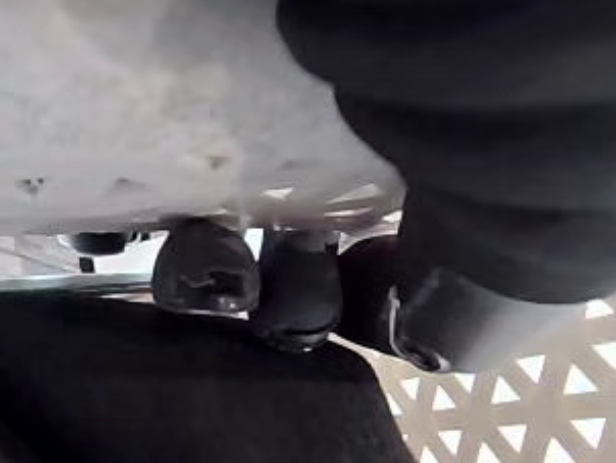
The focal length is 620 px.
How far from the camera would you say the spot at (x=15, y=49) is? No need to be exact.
~0.06 metres.
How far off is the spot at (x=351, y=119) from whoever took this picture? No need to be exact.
~0.08 metres.
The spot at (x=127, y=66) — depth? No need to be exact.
~0.07 metres.
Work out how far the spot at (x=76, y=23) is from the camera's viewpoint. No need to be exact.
~0.06 metres.
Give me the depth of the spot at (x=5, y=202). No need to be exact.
~0.08 metres.
